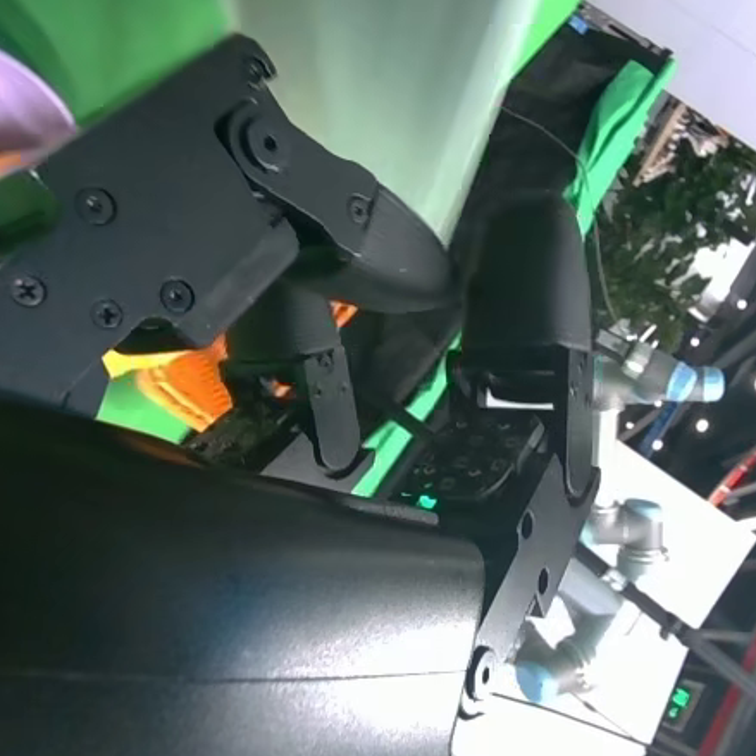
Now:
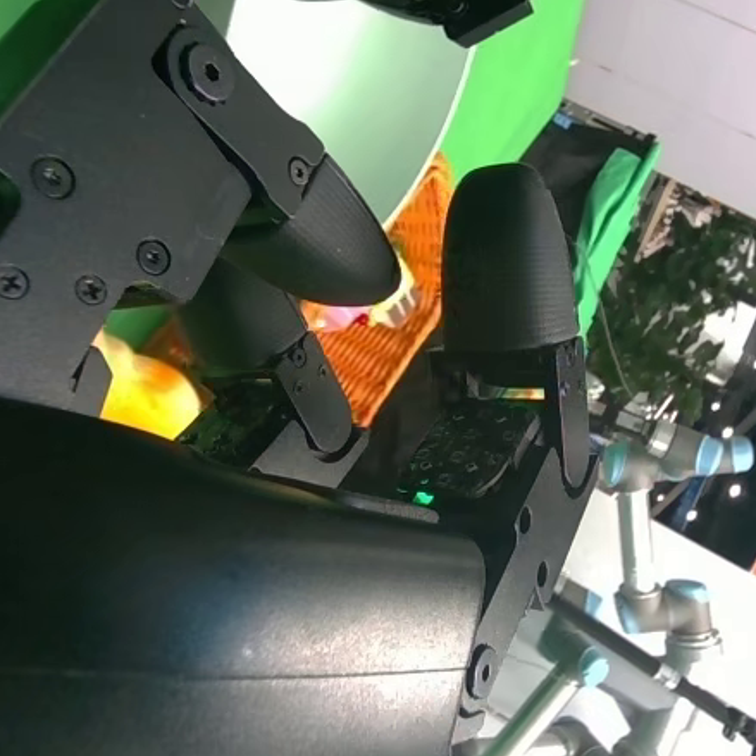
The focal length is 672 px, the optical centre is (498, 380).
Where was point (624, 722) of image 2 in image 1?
[569, 623]
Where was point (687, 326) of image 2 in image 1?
[678, 257]
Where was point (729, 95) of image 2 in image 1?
[753, 19]
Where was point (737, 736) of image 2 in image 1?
[672, 637]
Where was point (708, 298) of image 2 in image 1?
[702, 232]
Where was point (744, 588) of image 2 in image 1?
[699, 512]
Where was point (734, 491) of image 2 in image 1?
[701, 426]
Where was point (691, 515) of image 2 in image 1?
[657, 445]
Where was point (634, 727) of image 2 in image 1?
[578, 628]
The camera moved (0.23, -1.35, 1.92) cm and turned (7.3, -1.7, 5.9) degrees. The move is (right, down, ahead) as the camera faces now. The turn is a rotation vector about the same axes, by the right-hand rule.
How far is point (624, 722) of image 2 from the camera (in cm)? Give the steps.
In image 1: (569, 623)
Lens distortion: small
With the camera's turn undone = (569, 623) rotated by (-7.3, 1.7, -5.9) degrees = (625, 716)
Disparity in y = 716 - 722 = -6 px, too small to triangulate
Estimated depth: about 169.3 cm
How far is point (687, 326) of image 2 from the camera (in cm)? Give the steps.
In image 1: (678, 257)
Lens distortion: small
With the camera's turn undone = (678, 257) rotated by (-7.3, 1.7, -5.9) degrees = (687, 325)
Disparity in y = 325 - 326 = -1 px, too small to triangulate
Estimated depth: about 441.9 cm
